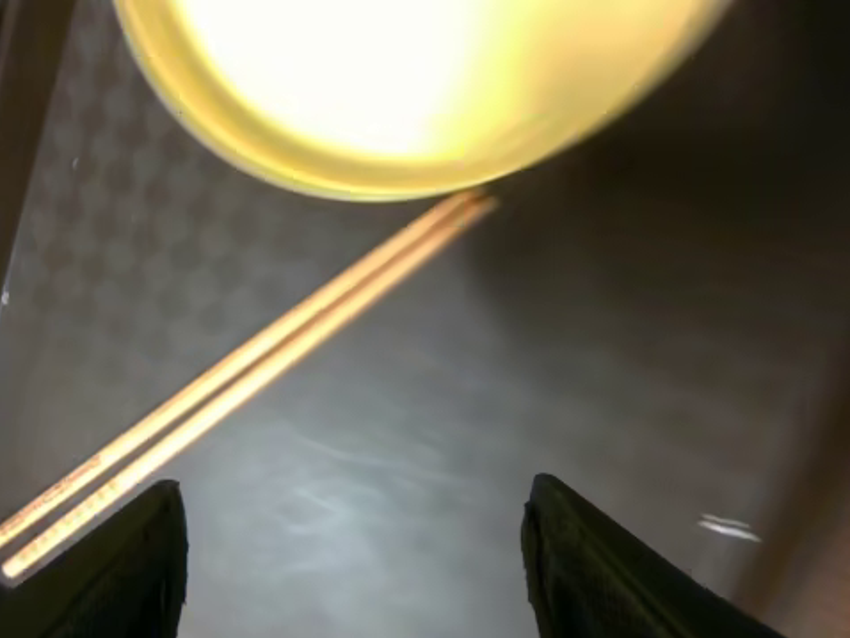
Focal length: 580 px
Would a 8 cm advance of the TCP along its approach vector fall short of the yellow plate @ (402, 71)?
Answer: Yep
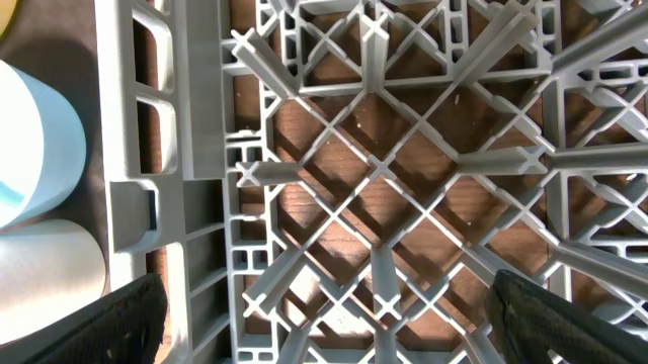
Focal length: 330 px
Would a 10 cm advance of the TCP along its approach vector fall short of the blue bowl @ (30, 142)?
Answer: Yep
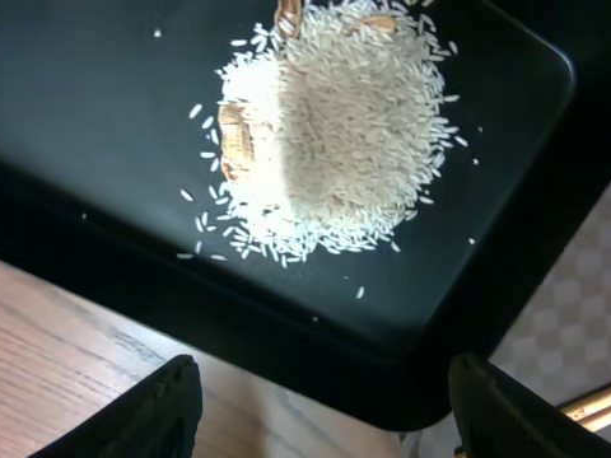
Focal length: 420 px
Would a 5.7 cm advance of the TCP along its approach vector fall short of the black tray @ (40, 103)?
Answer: Yep
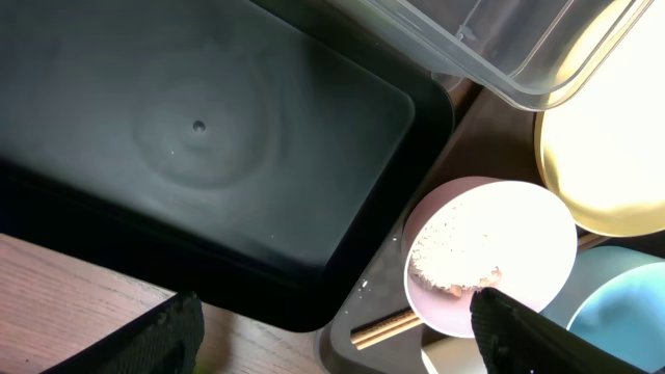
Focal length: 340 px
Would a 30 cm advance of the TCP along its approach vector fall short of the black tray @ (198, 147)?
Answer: Nope
